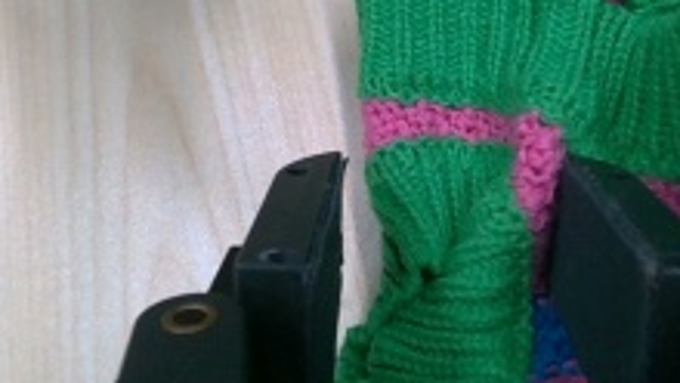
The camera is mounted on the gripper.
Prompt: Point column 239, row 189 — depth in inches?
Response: 5.2 inches

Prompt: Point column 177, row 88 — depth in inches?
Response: 5.6 inches

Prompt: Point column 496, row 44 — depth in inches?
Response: 3.7 inches

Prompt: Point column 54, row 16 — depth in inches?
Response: 6.0 inches

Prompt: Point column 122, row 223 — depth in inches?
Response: 5.4 inches

